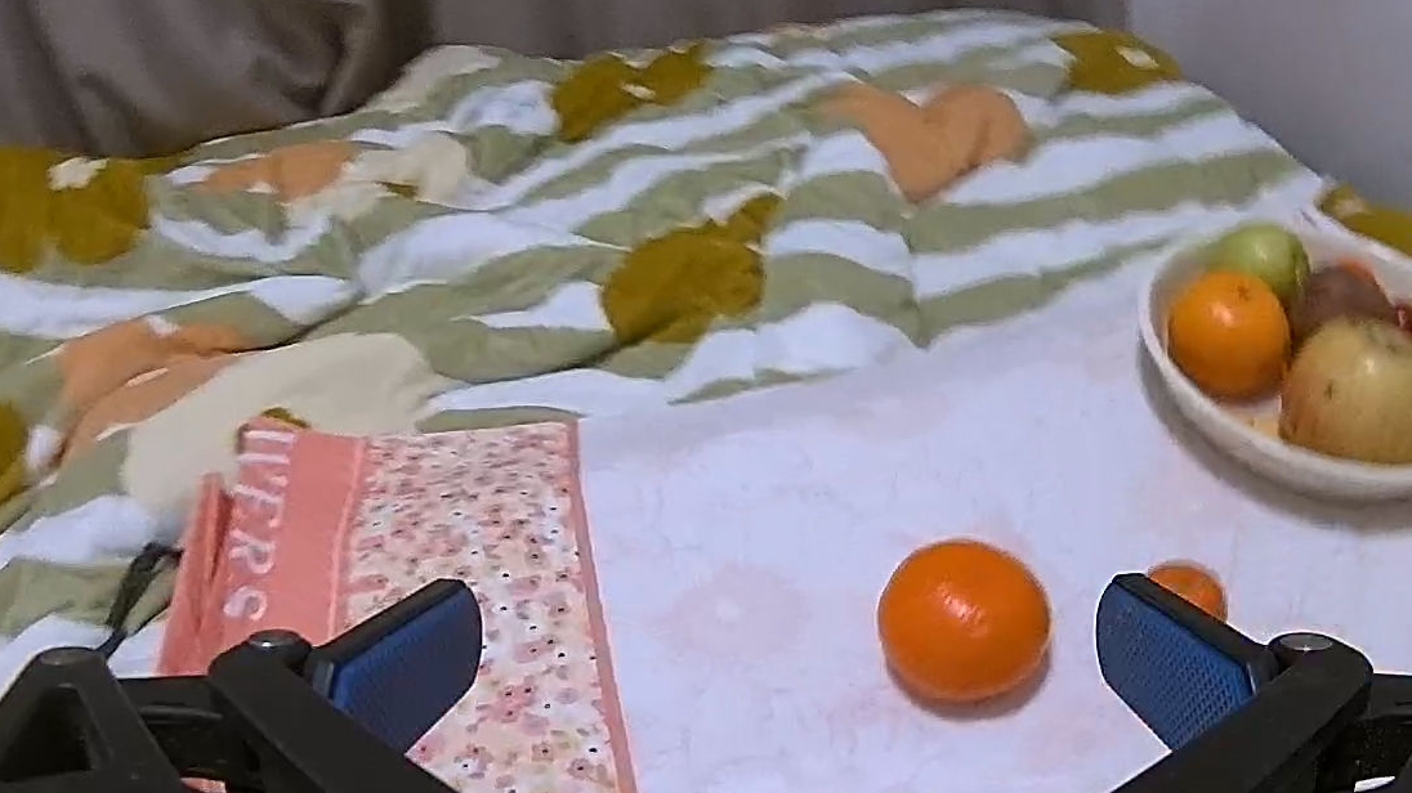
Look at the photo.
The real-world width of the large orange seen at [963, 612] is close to 0.058 m.
